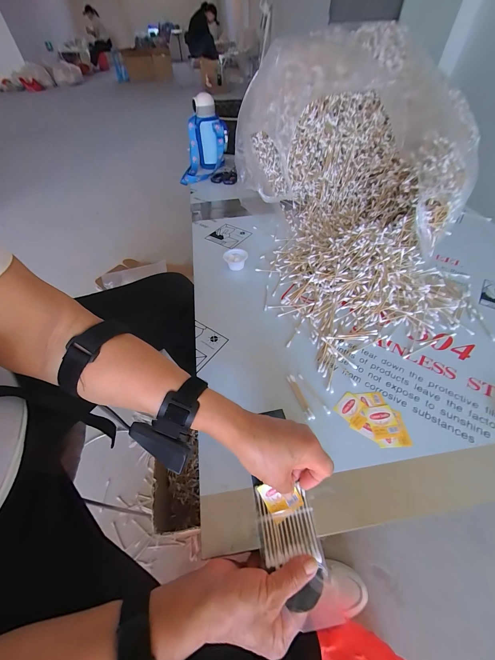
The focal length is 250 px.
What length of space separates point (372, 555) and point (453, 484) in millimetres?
478

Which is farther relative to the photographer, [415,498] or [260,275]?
[260,275]

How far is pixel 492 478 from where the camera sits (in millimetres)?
305

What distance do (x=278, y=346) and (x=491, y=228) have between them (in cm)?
66.7

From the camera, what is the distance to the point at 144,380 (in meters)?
0.252

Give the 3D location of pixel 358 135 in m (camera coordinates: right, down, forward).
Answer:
(0.273, -0.480, 0.624)

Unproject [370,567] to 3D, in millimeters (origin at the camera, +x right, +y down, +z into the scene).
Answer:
(290, 558, 593)

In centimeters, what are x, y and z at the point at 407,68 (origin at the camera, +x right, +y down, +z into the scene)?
(37.9, -61.9, 59.7)

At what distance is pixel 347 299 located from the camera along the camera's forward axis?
476 millimetres

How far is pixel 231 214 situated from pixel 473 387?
68.3 centimetres

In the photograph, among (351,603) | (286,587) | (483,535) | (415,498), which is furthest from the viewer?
(483,535)

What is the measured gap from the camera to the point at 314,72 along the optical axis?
1.864 feet

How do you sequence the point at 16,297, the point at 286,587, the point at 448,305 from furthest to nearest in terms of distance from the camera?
the point at 448,305 → the point at 286,587 → the point at 16,297

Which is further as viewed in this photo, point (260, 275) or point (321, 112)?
point (321, 112)

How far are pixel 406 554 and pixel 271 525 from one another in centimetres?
58.0

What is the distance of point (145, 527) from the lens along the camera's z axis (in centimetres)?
63.8

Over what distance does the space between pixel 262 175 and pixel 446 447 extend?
0.758 metres

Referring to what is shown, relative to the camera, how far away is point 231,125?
1015 mm

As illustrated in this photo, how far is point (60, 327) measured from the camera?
9.16 inches

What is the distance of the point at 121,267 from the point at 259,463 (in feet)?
4.080

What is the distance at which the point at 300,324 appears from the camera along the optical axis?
0.464 metres

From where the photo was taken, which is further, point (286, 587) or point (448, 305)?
point (448, 305)

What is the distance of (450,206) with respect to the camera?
479 mm
